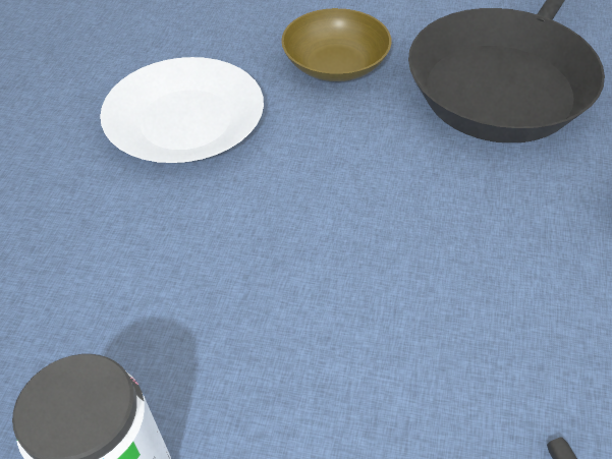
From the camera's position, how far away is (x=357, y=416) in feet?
2.070

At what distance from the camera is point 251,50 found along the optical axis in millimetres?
980

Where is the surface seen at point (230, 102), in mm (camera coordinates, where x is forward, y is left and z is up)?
(902, 93, 158)

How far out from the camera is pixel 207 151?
0.835 meters

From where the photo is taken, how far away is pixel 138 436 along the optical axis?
1.658 feet

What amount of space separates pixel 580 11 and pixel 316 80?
41.2cm

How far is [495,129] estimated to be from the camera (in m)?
0.812

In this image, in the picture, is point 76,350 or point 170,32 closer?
point 76,350

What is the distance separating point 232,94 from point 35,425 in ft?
1.713

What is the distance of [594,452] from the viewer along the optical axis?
0.600 m

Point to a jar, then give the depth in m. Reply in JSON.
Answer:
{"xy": [88, 422], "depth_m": 0.487}

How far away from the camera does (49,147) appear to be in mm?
867

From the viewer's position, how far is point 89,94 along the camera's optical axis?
92.9 cm

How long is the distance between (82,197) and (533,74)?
578mm

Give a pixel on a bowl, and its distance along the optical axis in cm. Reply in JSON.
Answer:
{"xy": [336, 44], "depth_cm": 97.7}

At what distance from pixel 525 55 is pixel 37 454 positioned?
0.767 m

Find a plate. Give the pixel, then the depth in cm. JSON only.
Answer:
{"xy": [181, 110], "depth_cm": 89.7}

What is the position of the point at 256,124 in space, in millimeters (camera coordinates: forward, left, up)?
(847, 58, 123)
